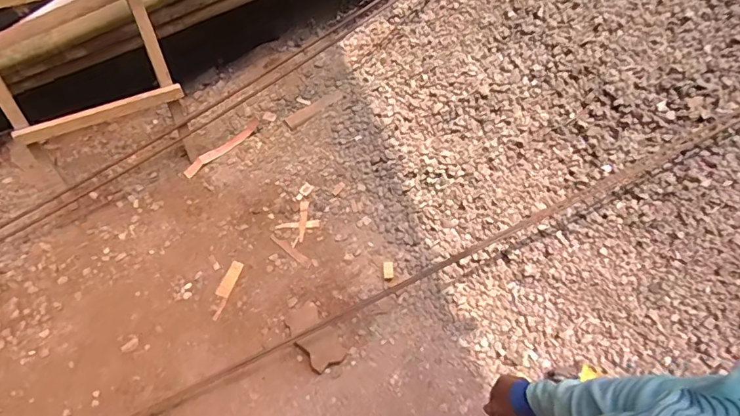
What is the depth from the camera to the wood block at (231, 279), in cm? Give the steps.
Opposite edges: (240, 262), (220, 297)
Physical size across the line of sight ≈ 13.4 cm
Apparent size = sqrt((240 - 220)^2 + (297 - 262)^2) = 40 px
Focal length ≈ 460 px
Distance from the camera = focal length * physical size / apparent size = 460 * 13.4 / 40 = 154.1 cm
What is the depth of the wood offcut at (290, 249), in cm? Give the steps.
Opposite edges: (270, 235), (309, 265)
Physical size across the line of sight ≈ 17.0 cm
Apparent size = sqrt((309 - 270)^2 + (265 - 235)^2) = 49 px
Distance from the camera = focal length * physical size / apparent size = 460 * 17.0 / 49 = 159.6 cm
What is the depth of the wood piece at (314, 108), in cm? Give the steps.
Opposite edges: (286, 126), (341, 91)
Physical size across the line of sight ≈ 25.7 cm
Apparent size = sqrt((341 - 286)^2 + (126 - 91)^2) = 65 px
Distance from the camera = focal length * physical size / apparent size = 460 * 25.7 / 65 = 181.9 cm
